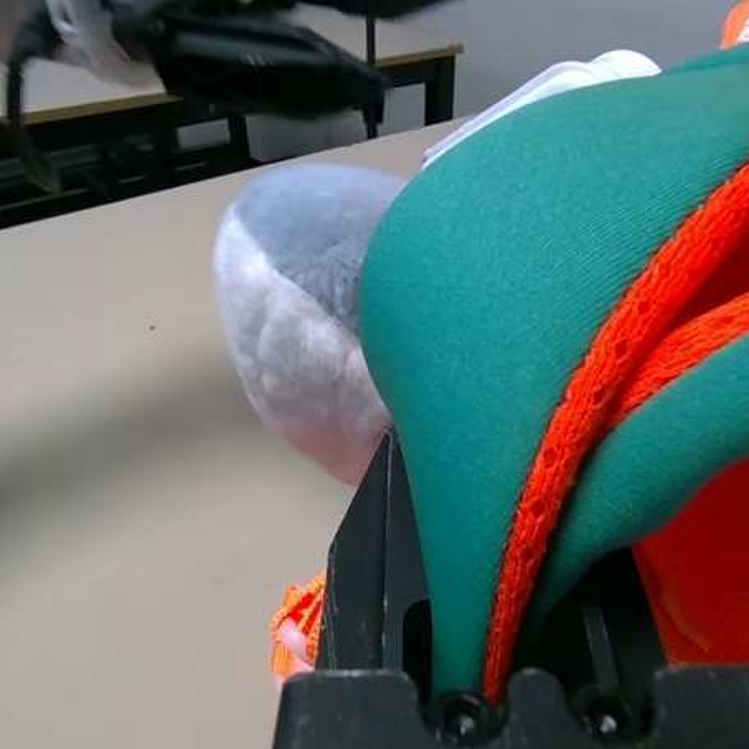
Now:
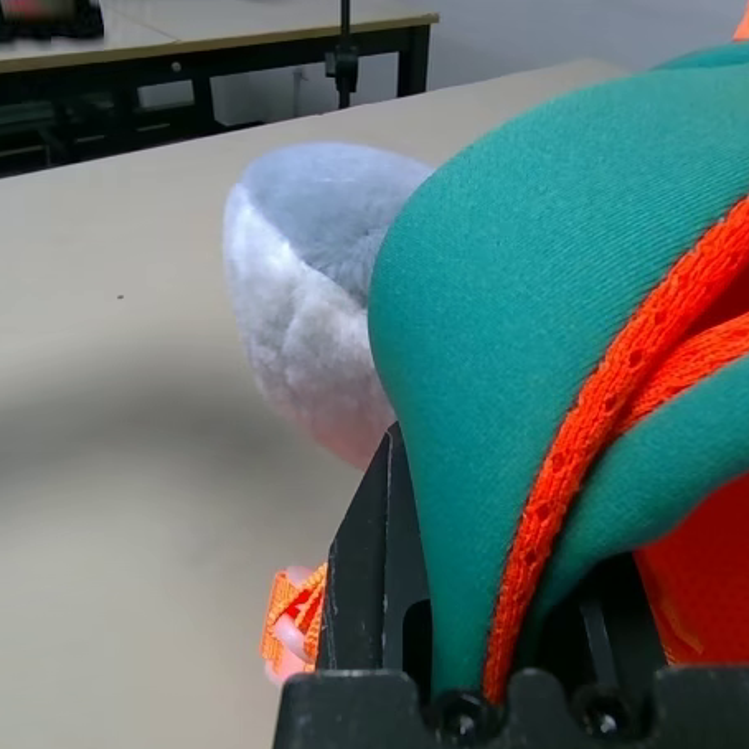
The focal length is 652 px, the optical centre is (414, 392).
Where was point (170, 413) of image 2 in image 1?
[195, 436]
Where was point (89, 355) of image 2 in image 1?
[120, 382]
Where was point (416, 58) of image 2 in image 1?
[442, 88]
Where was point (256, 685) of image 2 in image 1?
[270, 700]
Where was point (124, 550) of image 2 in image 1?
[147, 568]
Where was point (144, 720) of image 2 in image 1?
[161, 733]
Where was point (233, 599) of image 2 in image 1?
[250, 615]
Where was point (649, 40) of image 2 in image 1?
[675, 58]
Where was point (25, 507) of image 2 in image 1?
[55, 527]
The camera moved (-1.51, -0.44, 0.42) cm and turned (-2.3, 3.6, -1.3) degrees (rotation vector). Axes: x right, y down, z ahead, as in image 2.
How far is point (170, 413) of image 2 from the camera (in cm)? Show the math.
Match in image 1: (195, 436)
Lens distortion: small
Corrected for the turn = (195, 436) rotated by (2.3, -3.6, 1.3) degrees = (148, 405)
Shift in x = 148 − 170 = -22 px
Pixels from centre = 148 − 414 = -266 px
Depth = (focal length × move right − pixels from centre × move ahead) ÷ shift = (652 × (-1.51) − (-266) × 0.42) ÷ (-22) = (-984.52 − (-111.72)) ÷ (-22) = -872.8 ÷ (-22) = 39.7 cm
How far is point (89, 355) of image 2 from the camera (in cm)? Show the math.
Match in image 1: (120, 382)
Lens distortion: small
Corrected for the turn = (120, 382) rotated by (2.3, -3.6, 1.3) degrees = (69, 348)
Shift in x = 69 − 89 = -20 px
Pixels from centre = 69 − 414 = -345 px
Depth = (focal length × move right − pixels from centre × move ahead) ÷ shift = (652 × (-1.51) − (-345) × 0.42) ÷ (-20) = (-984.52 − (-144.9)) ÷ (-20) = -839.62 ÷ (-20) = 42.0 cm
